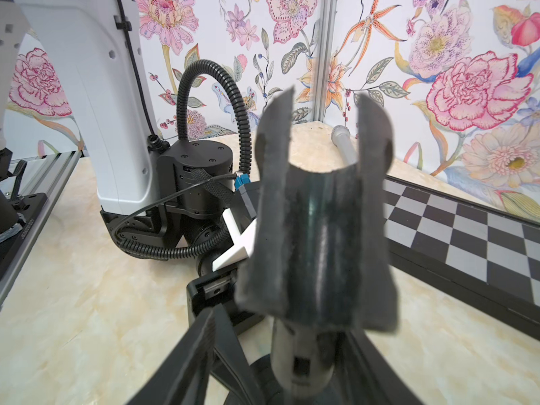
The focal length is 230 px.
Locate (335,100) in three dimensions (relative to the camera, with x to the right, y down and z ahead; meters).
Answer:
(0.210, -0.305, 0.711)

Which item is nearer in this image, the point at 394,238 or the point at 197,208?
the point at 197,208

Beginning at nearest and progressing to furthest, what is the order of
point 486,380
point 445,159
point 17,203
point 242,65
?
point 486,380 < point 17,203 < point 445,159 < point 242,65

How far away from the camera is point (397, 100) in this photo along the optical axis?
20.91 inches

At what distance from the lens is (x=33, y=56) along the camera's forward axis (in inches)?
18.28

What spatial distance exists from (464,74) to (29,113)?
90.4cm

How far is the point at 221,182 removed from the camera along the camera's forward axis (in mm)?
211

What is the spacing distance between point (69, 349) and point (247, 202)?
231 mm

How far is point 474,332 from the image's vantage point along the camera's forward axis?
23.4 cm

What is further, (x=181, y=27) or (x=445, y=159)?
(x=181, y=27)

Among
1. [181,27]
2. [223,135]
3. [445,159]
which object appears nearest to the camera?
[445,159]

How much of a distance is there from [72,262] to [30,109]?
0.427 metres

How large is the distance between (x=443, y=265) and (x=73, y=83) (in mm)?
385

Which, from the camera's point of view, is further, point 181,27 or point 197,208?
point 181,27

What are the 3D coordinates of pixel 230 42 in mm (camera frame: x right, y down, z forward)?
(-106, -404, 599)

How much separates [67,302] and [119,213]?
13.1cm

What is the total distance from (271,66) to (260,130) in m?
0.698

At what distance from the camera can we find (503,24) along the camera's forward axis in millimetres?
350

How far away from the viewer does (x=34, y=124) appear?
0.517 m

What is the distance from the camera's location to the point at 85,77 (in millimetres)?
170

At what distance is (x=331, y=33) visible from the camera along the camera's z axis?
0.657 m

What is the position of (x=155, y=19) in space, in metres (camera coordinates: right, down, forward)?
(-0.269, -0.402, 0.523)

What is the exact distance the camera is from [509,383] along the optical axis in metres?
0.202
